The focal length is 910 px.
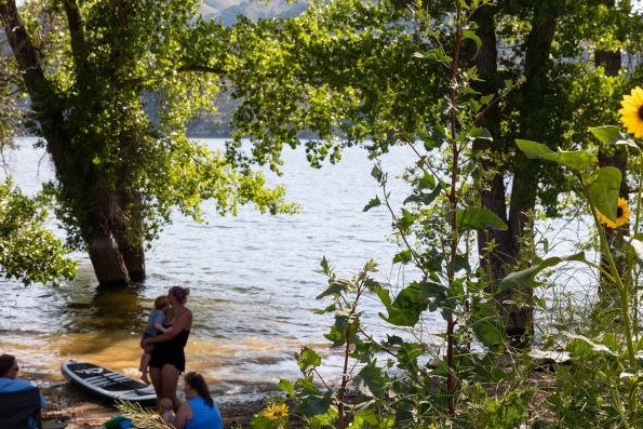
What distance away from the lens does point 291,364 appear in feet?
55.4

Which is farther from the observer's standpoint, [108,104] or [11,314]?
[11,314]

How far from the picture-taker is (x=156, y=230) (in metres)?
21.8

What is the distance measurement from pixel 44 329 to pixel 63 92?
5.29 metres

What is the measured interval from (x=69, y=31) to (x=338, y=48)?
785 centimetres

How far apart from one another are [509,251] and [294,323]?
932 centimetres

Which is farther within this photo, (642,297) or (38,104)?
(38,104)

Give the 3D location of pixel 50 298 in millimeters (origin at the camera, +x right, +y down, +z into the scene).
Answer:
(-7365, 2289, 24679)

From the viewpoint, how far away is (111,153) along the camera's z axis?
19.3 metres

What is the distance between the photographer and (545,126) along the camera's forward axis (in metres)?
13.0

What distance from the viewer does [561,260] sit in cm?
213

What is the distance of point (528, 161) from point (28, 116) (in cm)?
1116

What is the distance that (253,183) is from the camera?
69.5 feet

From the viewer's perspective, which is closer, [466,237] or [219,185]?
[466,237]

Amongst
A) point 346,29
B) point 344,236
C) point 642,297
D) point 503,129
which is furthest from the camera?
point 344,236

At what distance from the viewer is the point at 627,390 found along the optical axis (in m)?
2.48

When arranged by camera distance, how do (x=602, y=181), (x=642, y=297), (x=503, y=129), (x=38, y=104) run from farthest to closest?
(x=38, y=104) → (x=503, y=129) → (x=642, y=297) → (x=602, y=181)

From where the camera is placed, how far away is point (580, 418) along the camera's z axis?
2.55 meters

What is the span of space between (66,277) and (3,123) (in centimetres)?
337

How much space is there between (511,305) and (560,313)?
0.55m

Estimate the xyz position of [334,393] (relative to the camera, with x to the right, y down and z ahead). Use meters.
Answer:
(0.04, 0.55, 2.81)

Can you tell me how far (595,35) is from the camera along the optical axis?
45.0 ft

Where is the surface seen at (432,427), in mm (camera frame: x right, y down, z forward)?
(317, 608, 2635)
